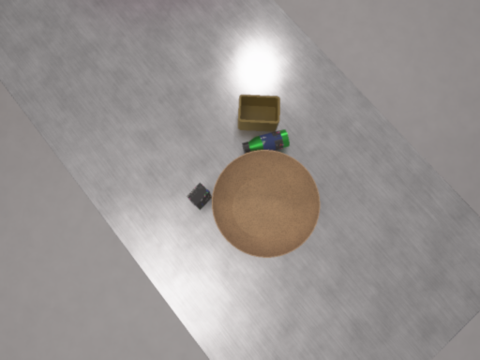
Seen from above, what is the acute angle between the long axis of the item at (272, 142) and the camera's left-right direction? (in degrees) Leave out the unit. 15
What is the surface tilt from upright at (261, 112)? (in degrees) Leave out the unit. 90
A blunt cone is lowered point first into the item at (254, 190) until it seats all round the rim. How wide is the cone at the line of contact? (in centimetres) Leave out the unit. 22
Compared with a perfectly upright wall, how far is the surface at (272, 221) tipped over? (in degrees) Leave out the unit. 90
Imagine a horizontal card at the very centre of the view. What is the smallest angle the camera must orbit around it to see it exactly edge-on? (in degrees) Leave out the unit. 78
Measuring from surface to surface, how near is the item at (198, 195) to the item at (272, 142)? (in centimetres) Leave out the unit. 13
